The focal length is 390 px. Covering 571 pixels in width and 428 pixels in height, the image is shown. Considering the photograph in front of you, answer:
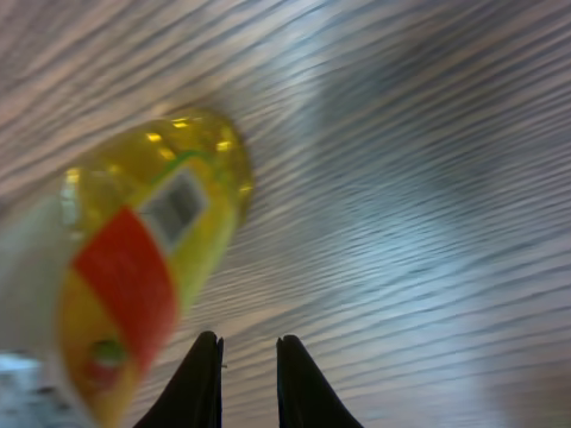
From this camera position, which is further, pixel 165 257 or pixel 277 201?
pixel 277 201

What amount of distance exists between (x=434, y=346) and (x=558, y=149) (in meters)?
0.108

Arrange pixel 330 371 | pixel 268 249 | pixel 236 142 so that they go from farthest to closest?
pixel 330 371 → pixel 268 249 → pixel 236 142

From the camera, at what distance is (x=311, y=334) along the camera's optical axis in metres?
0.213

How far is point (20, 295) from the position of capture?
7.0 cm

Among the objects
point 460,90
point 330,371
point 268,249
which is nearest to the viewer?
point 460,90

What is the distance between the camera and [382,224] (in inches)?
6.76

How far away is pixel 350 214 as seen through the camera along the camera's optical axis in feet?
0.566

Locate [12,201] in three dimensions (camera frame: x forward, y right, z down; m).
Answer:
(0.212, -0.158, -0.007)

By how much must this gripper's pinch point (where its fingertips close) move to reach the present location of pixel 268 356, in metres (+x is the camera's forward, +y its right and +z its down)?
(0.134, -0.004, 0.050)

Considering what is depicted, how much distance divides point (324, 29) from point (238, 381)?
0.209 metres

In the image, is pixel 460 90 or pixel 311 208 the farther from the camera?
pixel 311 208

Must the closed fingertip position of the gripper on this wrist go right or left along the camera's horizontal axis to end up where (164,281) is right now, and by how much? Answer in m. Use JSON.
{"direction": "left", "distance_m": 0.024}

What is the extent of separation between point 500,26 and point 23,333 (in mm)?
156

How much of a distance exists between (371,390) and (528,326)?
90 millimetres

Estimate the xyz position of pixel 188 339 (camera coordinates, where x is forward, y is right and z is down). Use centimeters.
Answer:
(23.7, -6.1, 7.8)

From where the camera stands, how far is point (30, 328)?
0.222 feet

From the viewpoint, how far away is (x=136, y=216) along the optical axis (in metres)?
0.093

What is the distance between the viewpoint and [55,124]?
18.1 centimetres

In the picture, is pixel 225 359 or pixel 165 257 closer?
pixel 165 257

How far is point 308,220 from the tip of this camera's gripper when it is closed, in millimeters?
91

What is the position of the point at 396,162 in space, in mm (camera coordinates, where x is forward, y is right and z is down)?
(157, 44, -21)

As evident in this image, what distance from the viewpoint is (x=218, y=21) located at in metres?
0.144

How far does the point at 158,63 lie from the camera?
156mm

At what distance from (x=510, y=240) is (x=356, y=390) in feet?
0.402

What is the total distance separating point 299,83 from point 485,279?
117mm

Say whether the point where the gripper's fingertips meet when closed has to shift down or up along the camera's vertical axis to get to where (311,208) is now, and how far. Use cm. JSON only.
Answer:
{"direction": "up", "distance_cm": 3.7}
